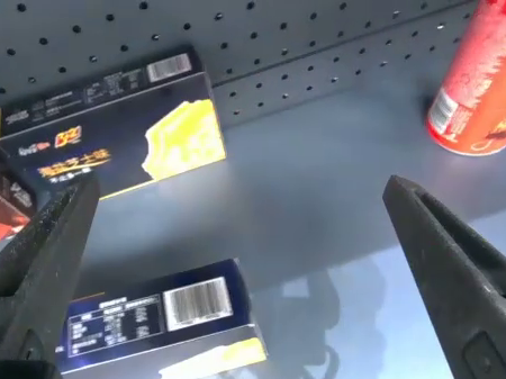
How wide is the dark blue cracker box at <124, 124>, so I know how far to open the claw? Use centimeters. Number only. 10
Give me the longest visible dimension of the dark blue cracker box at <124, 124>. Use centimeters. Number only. 16
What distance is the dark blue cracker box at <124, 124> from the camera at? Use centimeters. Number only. 28
